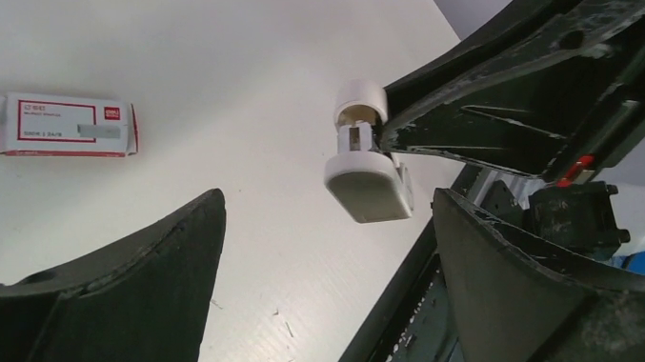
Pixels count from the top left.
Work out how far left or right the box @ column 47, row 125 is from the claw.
I need to move sideways to line up with the box, and the move is 18.0 centimeters left.
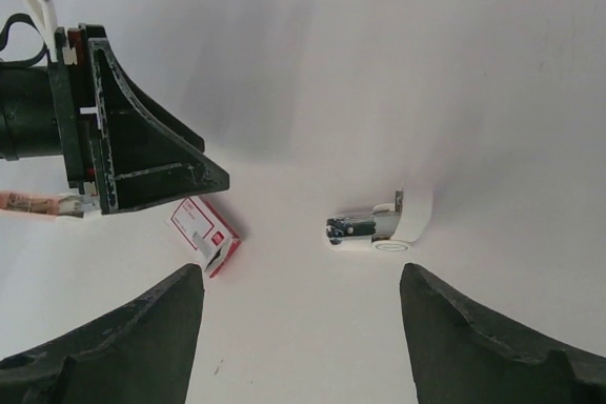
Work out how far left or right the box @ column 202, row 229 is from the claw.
I need to move sideways to line up with the box, and the move is 8.2 centimeters left.
